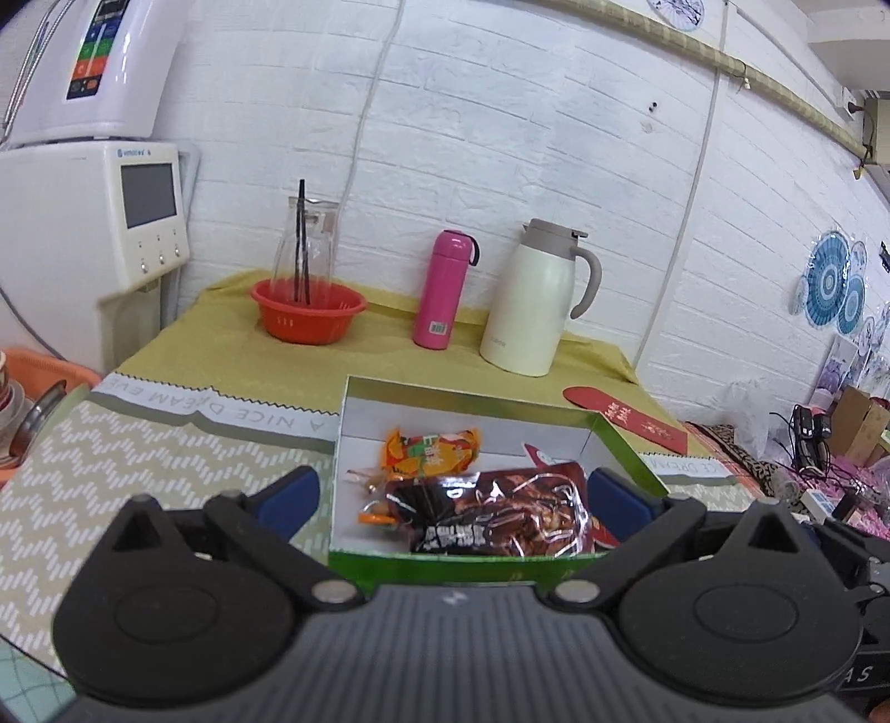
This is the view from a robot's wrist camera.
1. Should a centred tool travel towards or away from the left side of the frame to grab the orange bowl seen at column 288, row 322?
towards
2. Which way should the camera pan to push the orange bowl seen at column 288, row 322 further from the centre of the view, right or left?
right
